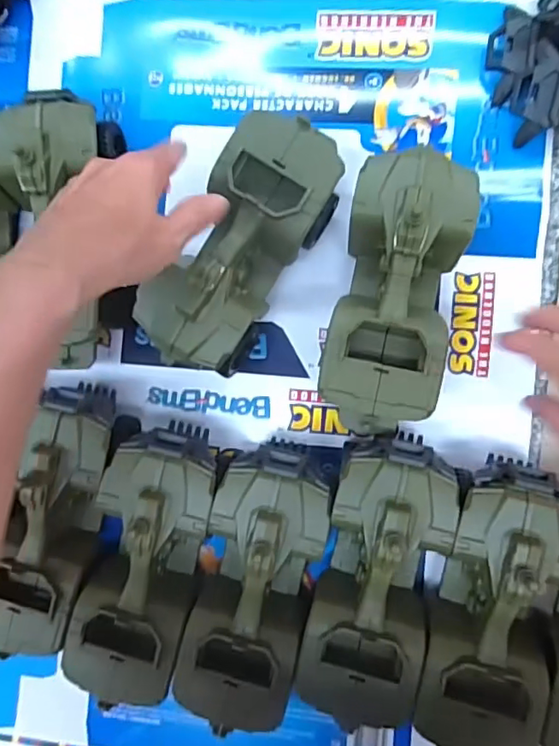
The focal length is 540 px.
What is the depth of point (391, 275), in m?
0.337
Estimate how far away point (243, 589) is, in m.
0.348
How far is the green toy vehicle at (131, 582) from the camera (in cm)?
39.7
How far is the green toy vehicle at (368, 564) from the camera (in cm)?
37.7
